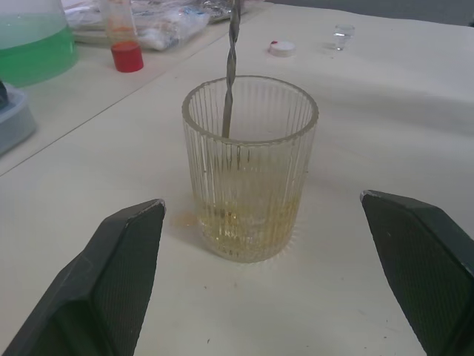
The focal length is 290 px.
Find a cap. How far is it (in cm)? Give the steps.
Location: (126, 52)
Opposite edges: (113, 59), (141, 54)
Span in the image = sqrt((141 - 113)**2 + (59 - 54)**2) = 28 px
Actual span ~ 3.6 cm
Depth = focal length * actual span / span in the image = 290 * 3.6 / 28 = 37.3 cm
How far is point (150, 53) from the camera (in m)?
0.43
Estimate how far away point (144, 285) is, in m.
0.08
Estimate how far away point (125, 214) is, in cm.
7.9
